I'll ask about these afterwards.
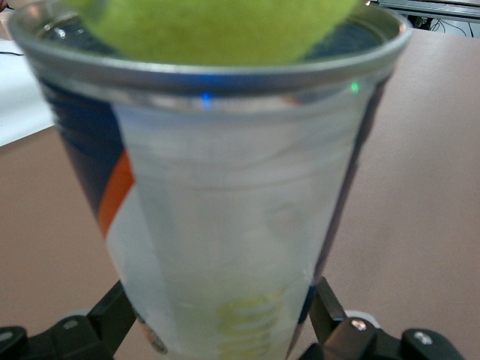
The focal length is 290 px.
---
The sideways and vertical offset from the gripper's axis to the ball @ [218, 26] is 0.6 centimetres left and 16.5 centimetres up.
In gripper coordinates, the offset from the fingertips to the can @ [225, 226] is 0.4 centimetres right, 5.2 centimetres up and 5.5 centimetres back.
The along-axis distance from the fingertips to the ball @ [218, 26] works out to 4.6 centimetres.
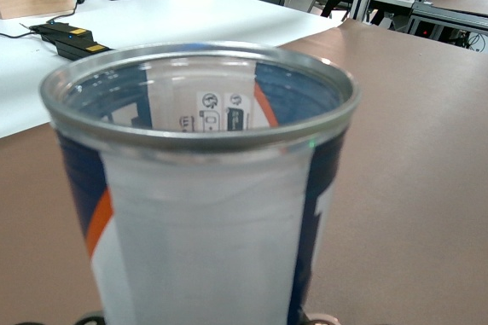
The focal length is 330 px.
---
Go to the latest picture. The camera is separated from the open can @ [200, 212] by 7.3 centimetres.
